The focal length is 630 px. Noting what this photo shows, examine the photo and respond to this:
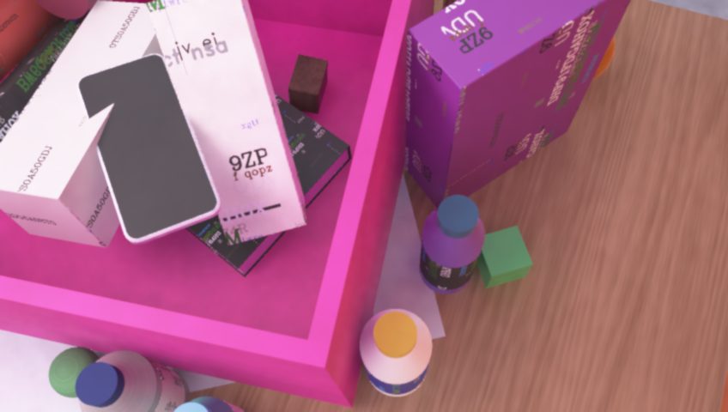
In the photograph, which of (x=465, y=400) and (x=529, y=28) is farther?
(x=465, y=400)

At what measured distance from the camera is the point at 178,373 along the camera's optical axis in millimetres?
554

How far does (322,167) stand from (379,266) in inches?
4.43

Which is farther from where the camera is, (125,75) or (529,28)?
(125,75)

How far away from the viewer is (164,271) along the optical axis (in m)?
0.598

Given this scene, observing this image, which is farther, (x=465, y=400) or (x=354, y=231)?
(x=465, y=400)

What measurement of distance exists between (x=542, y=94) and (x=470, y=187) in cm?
12.0

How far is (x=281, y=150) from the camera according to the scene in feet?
1.625

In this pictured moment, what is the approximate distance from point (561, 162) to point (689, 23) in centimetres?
22.7

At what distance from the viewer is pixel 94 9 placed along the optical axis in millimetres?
540

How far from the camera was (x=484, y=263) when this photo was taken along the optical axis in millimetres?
556

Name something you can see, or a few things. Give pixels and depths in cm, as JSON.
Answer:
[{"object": "block", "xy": [308, 83], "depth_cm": 62.5}, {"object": "box", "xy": [497, 85], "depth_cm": 44.1}, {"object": "ball", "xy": [69, 369], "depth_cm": 52.6}, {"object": "phone", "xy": [148, 149], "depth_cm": 46.3}]

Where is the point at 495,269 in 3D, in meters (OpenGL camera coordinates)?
(0.114, -0.055, -0.546)

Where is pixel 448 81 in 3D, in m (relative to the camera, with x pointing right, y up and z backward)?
(0.057, 0.084, -0.422)

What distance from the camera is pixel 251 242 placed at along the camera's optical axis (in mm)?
575

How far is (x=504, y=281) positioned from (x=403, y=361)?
170 mm

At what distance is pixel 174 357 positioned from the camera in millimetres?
470

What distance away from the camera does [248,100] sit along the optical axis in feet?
1.573
